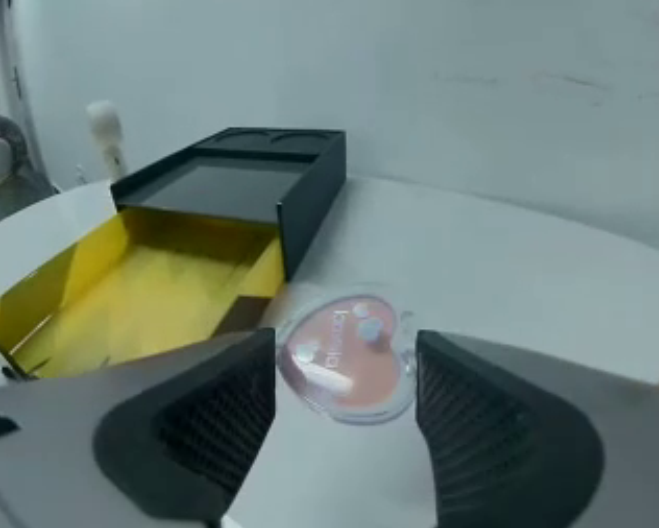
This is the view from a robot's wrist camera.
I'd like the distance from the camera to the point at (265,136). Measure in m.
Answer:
0.440 m
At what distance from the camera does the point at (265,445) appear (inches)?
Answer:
7.2 in
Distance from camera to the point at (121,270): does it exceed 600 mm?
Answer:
no
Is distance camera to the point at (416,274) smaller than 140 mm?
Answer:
no
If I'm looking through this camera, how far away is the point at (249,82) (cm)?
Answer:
54.7 cm
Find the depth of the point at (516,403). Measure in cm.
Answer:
6.8 cm
